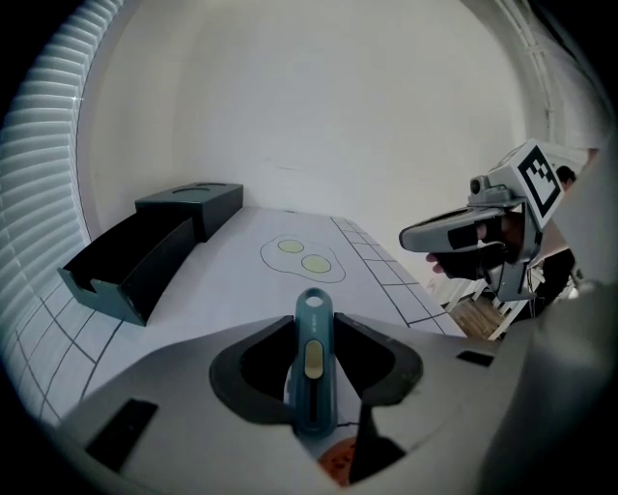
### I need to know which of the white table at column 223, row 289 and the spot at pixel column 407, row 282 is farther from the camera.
The spot at pixel column 407, row 282.

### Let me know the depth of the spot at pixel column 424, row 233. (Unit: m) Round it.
0.12 metres.

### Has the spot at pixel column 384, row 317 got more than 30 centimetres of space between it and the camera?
No.

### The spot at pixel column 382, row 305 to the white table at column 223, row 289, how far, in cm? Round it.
19 centimetres.

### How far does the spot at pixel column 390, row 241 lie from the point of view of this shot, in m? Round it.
0.54 metres.

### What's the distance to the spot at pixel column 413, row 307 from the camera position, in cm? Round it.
16 centimetres.

